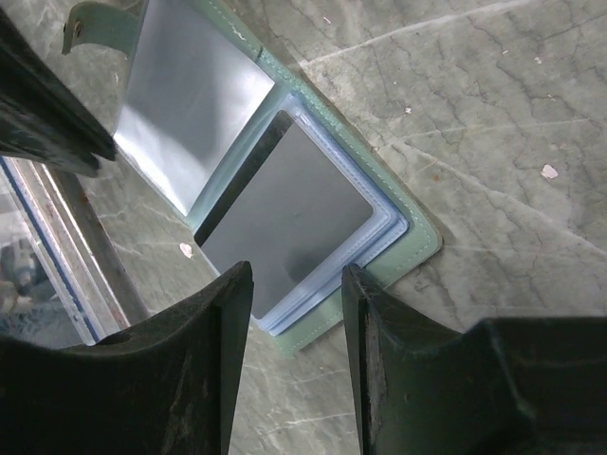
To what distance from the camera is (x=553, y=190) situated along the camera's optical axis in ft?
0.370

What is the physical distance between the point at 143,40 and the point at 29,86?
0.194 ft

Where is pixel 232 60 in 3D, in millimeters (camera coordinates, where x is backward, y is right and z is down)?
(-154, -32, -68)

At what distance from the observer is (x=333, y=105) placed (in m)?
0.143

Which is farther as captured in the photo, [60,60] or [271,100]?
[60,60]

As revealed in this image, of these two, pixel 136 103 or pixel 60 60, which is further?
pixel 60 60

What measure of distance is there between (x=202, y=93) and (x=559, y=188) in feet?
0.471

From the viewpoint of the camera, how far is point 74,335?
34.6cm

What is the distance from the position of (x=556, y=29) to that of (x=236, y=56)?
112 mm

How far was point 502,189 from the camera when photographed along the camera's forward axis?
0.120m

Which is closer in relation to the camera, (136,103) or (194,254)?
(136,103)

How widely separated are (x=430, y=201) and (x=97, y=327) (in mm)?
302

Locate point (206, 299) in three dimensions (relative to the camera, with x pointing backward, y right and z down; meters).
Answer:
(-0.103, -0.029, 0.021)

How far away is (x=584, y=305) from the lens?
0.385ft

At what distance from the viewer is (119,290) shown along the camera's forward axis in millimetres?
285

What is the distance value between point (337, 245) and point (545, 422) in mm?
119

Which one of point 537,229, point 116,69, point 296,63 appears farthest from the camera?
point 116,69

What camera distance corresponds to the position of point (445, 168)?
12.8 cm

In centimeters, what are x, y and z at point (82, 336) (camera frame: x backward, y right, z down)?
(-33.2, -20.5, 10.0)

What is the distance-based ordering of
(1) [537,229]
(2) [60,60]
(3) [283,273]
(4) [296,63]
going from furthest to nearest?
(2) [60,60], (3) [283,273], (4) [296,63], (1) [537,229]

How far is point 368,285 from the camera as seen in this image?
11.8 centimetres

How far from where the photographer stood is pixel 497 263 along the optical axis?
12.8 cm

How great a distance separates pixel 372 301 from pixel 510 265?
57 mm
